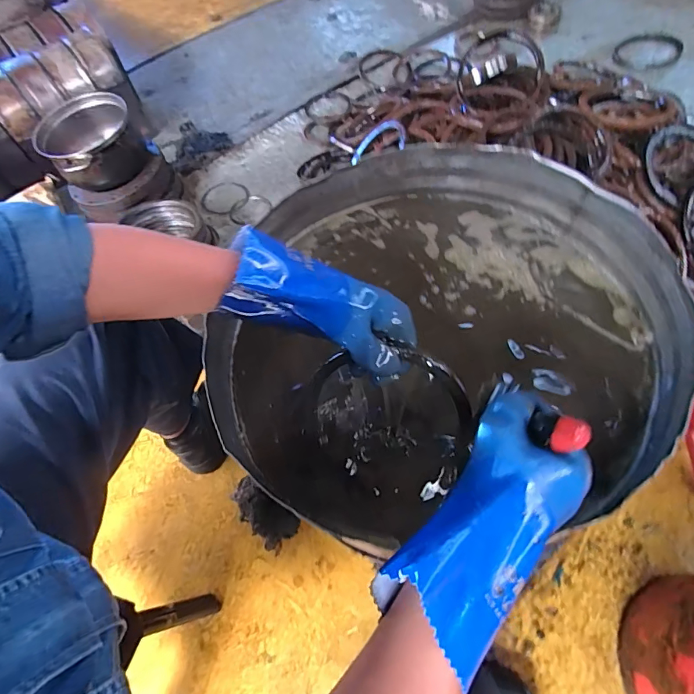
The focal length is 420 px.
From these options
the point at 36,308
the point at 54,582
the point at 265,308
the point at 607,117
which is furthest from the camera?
the point at 607,117

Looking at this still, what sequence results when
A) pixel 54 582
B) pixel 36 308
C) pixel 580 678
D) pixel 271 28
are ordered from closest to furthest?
pixel 54 582 → pixel 36 308 → pixel 580 678 → pixel 271 28

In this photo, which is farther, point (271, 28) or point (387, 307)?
point (271, 28)

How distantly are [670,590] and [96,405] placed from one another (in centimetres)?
76.9

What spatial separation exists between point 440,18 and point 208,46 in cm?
96.1

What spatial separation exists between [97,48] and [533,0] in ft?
5.033

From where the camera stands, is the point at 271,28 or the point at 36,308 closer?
the point at 36,308

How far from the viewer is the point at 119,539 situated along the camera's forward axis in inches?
31.26

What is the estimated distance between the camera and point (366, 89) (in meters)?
1.352

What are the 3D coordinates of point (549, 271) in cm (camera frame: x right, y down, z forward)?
(30.1, -11.3, 63.0)

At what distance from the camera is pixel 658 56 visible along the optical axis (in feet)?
4.507

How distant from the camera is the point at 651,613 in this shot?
1.952ft

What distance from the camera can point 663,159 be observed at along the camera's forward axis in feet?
3.100

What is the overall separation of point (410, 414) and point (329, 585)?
1.269ft

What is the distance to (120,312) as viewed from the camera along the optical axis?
348 mm

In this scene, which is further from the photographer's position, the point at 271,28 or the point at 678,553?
the point at 271,28

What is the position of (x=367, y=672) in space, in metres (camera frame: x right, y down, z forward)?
(0.012, 0.190, 0.251)

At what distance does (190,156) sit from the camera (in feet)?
4.103

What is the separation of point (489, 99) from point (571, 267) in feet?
2.179

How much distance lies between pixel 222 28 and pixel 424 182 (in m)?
1.777

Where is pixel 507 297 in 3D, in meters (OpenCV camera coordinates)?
(0.228, -0.071, 0.605)

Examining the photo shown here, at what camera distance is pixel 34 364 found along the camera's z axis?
1.380 feet

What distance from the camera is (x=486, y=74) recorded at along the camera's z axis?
41.60 inches
